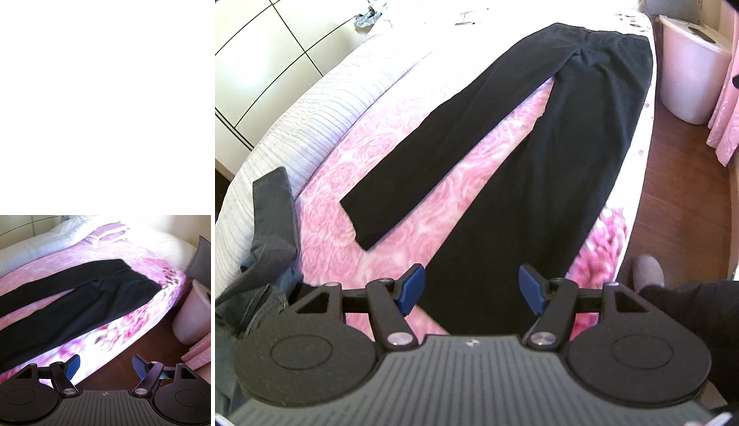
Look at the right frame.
Estimate the true distance between pixel (491, 192) and pixel (608, 161). Reply in plain English.
=> ~8.7 inches
For this image, determine the depth of the pink rose-patterned bed cover @ (373, 143). Reply in plain English.
=> 25.2 inches.
Find which of pixel (333, 158) and pixel (608, 161) lies farther from the camera. Reply in plain English.
=> That's pixel (333, 158).
Depth to pixel (597, 133), please. Reply in plain English.
=> Looks like 16.4 inches.
30 inches — is pixel (491, 192) closer than that to the camera?
=> yes
Say the depth of pixel (404, 249). Reply in plain English.
=> About 17.1 inches from the camera.
Determine whether pixel (518, 144) is positioned farther from the camera than pixel (466, 82).
=> no
How far is pixel (597, 133) from the pink rose-patterned bed cover @ (373, 143)? Reply in plain English.
=> That's roughly 23.0 inches.
